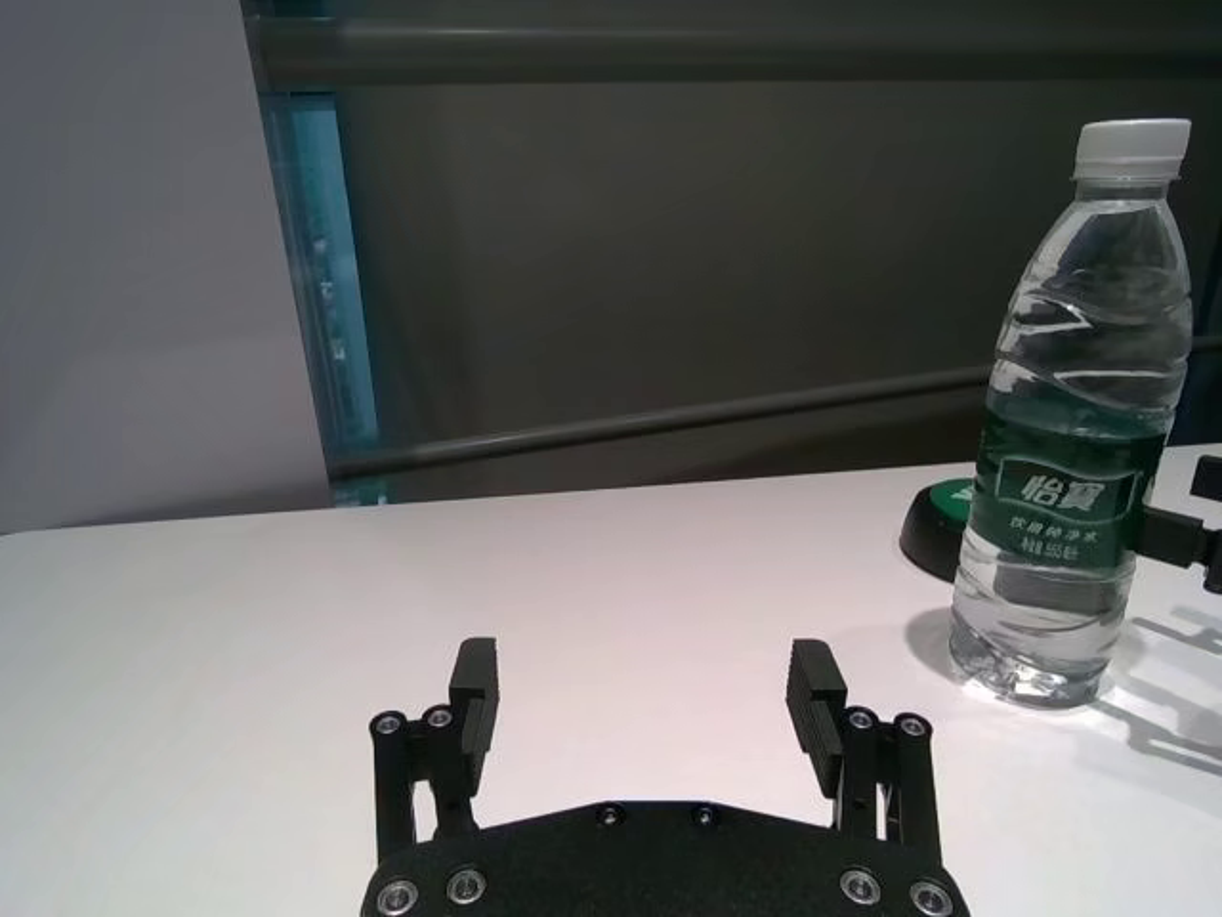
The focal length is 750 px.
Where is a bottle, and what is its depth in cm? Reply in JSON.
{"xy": [1070, 442], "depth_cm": 27.6}
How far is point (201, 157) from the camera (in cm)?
46.0
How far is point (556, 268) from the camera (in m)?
0.926
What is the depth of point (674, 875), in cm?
9.5
